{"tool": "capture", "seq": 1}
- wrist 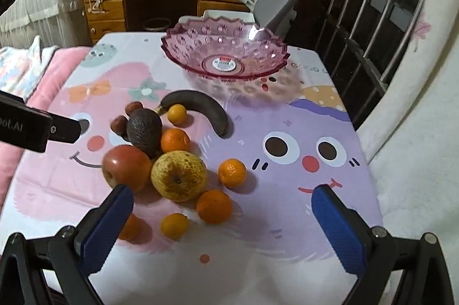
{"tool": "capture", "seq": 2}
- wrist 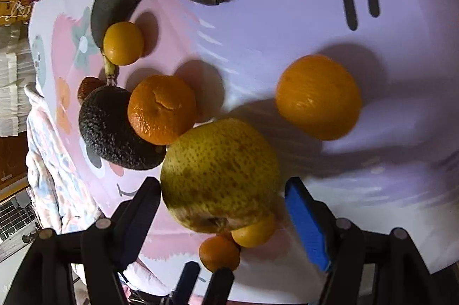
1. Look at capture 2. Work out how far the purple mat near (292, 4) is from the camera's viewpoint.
about 0.102m
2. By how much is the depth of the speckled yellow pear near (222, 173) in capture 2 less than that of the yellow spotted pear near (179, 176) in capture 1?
0.159m
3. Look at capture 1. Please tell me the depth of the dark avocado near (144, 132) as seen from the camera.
about 0.299m
